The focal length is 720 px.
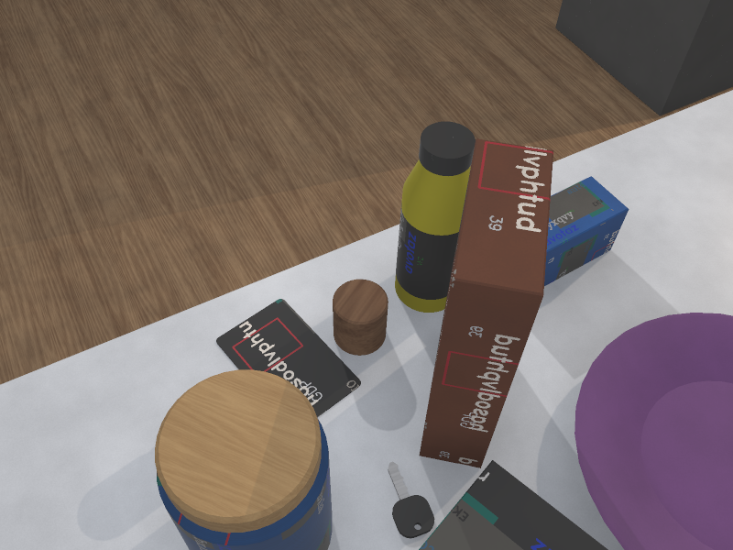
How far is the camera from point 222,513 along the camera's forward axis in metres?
0.284

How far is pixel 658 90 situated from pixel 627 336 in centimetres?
123.0

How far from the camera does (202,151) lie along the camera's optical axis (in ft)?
4.758

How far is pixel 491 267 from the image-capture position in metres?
0.291

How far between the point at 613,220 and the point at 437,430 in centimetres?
19.9

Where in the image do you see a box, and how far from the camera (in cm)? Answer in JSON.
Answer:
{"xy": [489, 298], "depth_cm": 29.1}

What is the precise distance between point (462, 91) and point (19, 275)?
967 mm

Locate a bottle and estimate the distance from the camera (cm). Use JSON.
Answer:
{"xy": [432, 215], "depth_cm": 41.1}

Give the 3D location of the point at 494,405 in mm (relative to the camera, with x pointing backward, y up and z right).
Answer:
(-358, -65, 64)

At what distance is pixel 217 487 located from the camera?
29.1 cm

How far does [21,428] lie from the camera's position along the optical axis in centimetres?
42.8

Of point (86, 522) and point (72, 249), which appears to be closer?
point (86, 522)

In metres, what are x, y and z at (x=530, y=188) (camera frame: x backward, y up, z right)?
(-0.318, 0.038, 0.072)

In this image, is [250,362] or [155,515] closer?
[155,515]

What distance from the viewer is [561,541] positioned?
0.368 m

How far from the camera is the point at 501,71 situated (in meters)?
1.628

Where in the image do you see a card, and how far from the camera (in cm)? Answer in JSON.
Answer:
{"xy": [289, 355], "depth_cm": 46.2}

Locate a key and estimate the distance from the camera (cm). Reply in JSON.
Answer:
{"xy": [410, 508], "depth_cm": 40.0}

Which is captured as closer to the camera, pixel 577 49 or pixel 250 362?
pixel 250 362

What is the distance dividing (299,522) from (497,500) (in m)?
0.124

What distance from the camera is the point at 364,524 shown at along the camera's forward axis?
1.304ft
